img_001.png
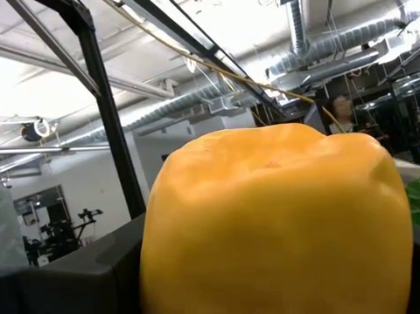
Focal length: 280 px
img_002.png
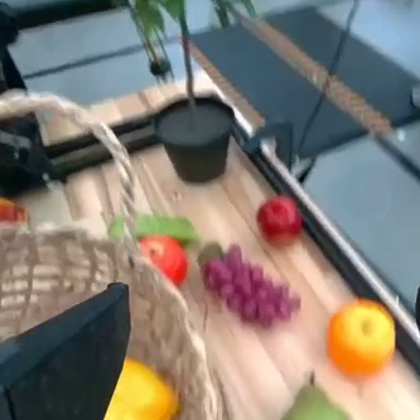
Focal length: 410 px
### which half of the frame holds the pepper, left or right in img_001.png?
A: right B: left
A

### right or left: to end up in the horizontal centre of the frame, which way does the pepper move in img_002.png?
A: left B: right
B

